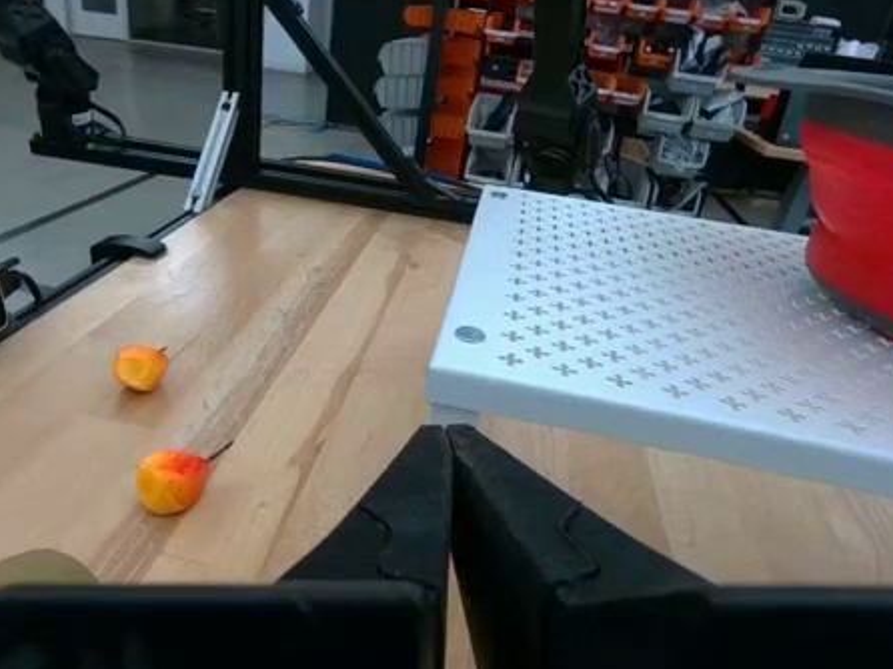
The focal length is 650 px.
Q: How much farther forward along the approach axis is the small orange fruit near (173, 469) than the fingertips? Tell me briefly.
A: Approximately 16.6 centimetres.
Q: what correction lines the end effector up with the small orange fruit near (173, 469)? horizontal and vertical
Answer in a sentence.
A: It needs 10.7 centimetres to the left and 10.7 centimetres down.
